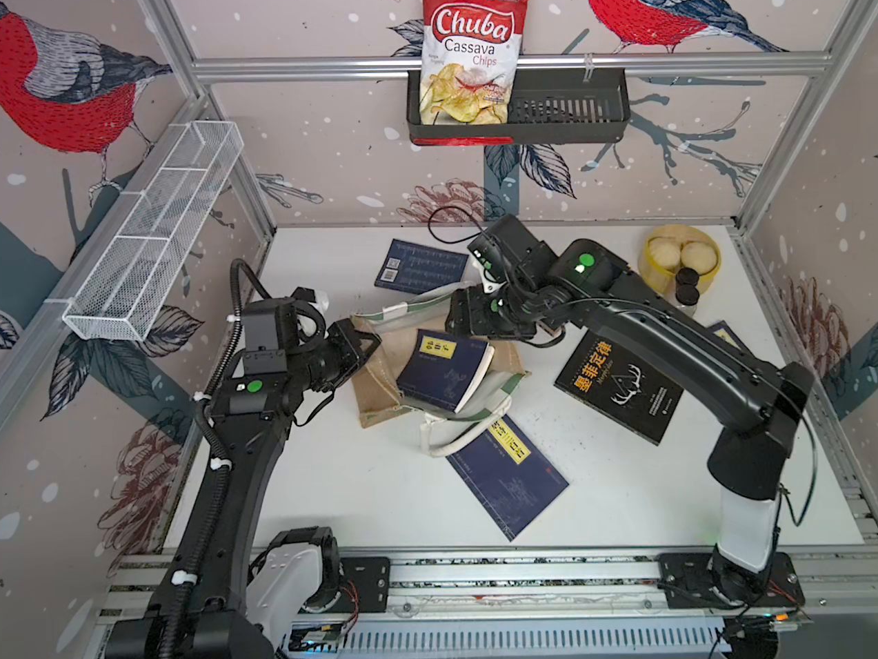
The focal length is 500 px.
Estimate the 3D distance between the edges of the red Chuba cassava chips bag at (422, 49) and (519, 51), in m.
0.169
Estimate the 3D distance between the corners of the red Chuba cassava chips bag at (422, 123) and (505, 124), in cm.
15.0
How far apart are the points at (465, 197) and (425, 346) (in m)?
0.426
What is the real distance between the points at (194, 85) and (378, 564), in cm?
90.6
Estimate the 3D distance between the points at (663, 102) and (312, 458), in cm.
96.9
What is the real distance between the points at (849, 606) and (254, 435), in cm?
85.6
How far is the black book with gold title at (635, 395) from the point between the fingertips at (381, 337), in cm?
47.7
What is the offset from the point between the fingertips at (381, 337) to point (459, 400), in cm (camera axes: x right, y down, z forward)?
12.1, 10.8, 3.4
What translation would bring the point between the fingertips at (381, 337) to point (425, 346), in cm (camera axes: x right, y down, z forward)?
4.9, 4.2, 17.4
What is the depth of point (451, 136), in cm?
90.7
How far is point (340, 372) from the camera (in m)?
0.693
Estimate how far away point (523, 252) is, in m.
0.555
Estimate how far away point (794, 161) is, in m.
1.094
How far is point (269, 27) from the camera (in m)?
0.913
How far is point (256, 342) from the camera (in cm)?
59.1
